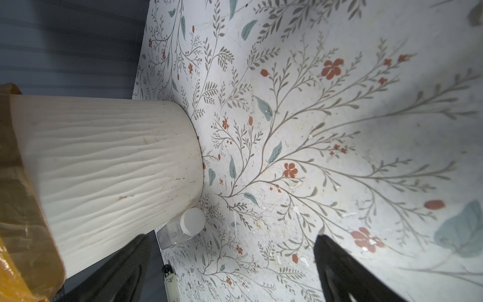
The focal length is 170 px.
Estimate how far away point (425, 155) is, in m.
0.101
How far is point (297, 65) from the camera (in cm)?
14.7
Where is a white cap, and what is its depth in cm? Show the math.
Pixel: (192, 222)
Endpoints: (180, 225), (205, 217)
Apparent size = sqrt((205 - 180)**2 + (225 - 217)**2) = 26 px
Actual size ~ 4.1 cm
Depth = focal length * actual size / apparent size = 170 * 4.1 / 26 = 26.8 cm
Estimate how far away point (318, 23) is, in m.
0.130
